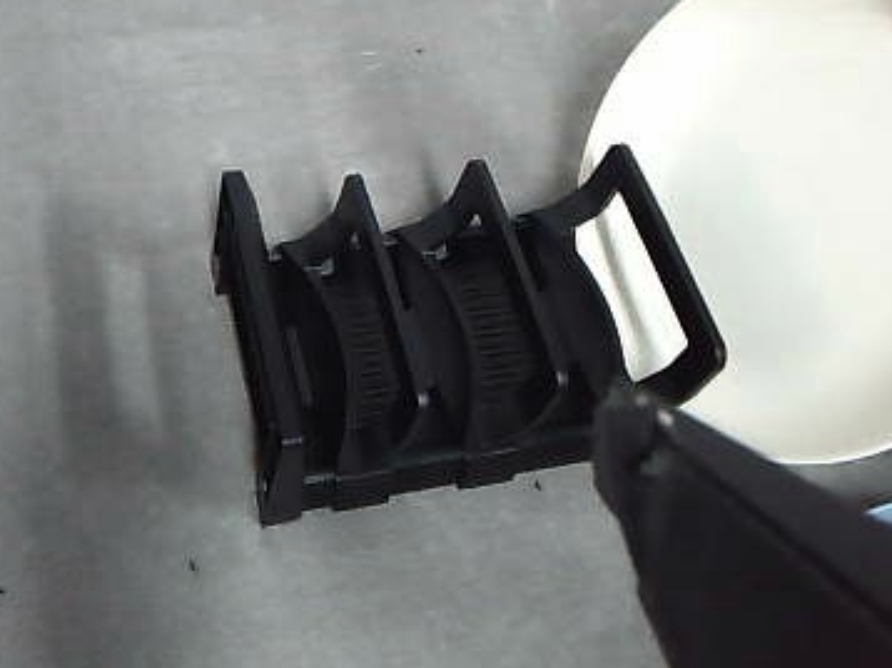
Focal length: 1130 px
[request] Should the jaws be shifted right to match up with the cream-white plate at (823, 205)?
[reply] yes
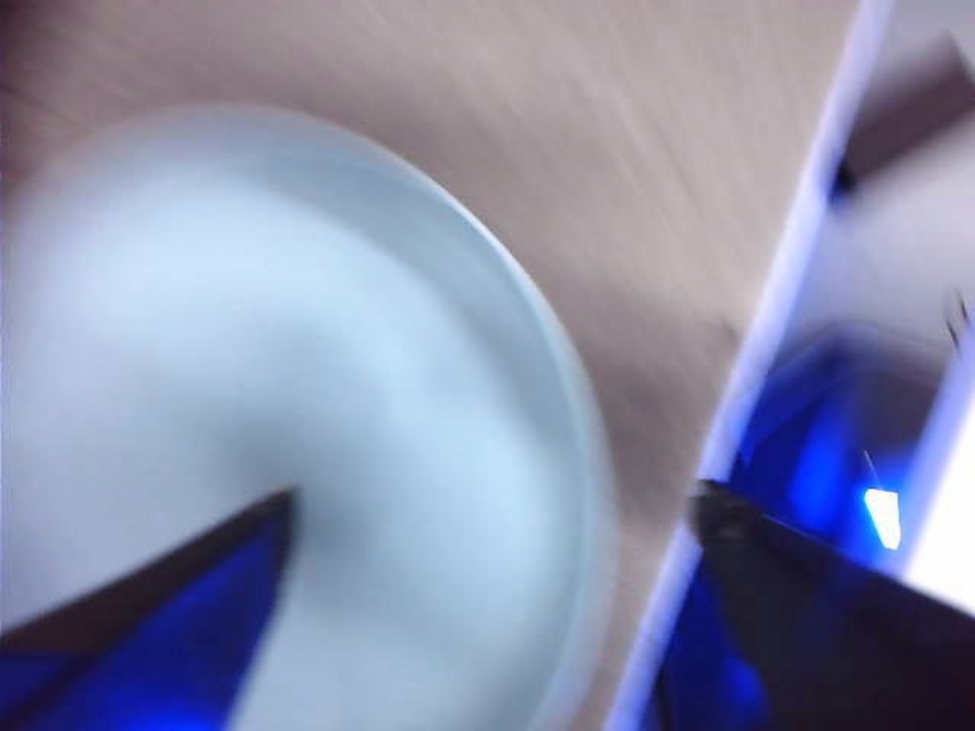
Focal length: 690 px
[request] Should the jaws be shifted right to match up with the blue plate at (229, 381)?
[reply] no
